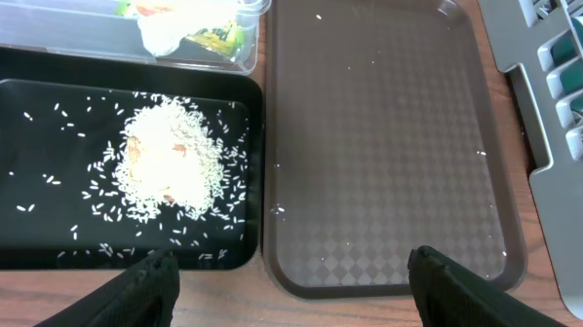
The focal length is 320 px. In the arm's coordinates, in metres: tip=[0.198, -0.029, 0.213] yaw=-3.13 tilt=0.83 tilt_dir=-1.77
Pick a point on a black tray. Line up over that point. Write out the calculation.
Black tray: at (28, 80)
Going straight down, the gripper lands at: (237, 266)
Error right in the picture ≈ -0.218 m
Error up in the picture ≈ 0.173 m
Picture right, in the arm's axes = (cos(yaw), sin(yaw)) = (cos(-3.13), sin(-3.13)) = (-1.000, -0.012)
Picture up, in the arm's axes = (-sin(yaw), cos(yaw)) = (0.012, -1.000)
Move = error right * picture right + error up * picture up = -0.218 * (-1.000, -0.012) + 0.173 * (0.012, -1.000) = (0.220, -0.170) m
Goal = tip + move = (0.198, -0.029) + (0.220, -0.170) = (0.418, -0.199) m
Length of the move = sqrt(0.220^2 + (-0.170)^2) = 0.278 m
Already lined up (within 0.02 m)? 0.278 >= 0.02, so no
